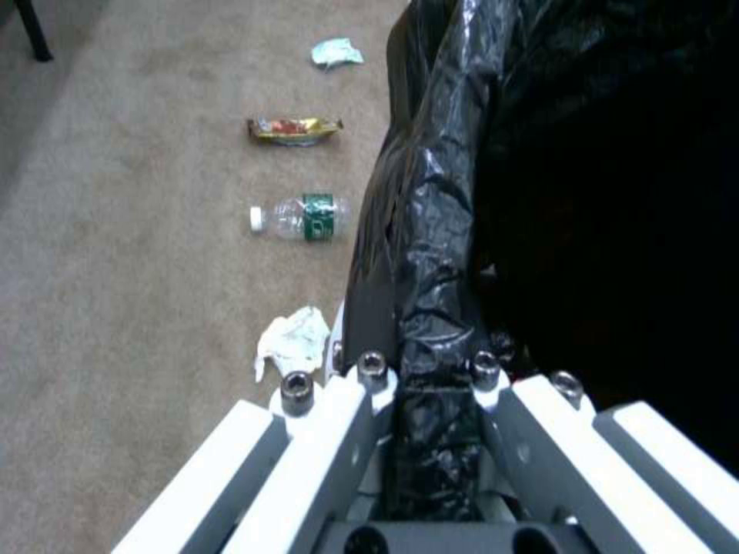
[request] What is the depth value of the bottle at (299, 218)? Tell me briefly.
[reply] It's roughly 655 millimetres from the lens.
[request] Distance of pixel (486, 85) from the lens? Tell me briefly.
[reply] I'd estimate 120 millimetres.
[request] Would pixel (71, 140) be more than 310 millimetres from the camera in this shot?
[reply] Yes.
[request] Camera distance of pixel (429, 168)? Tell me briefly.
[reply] 111 millimetres or so.
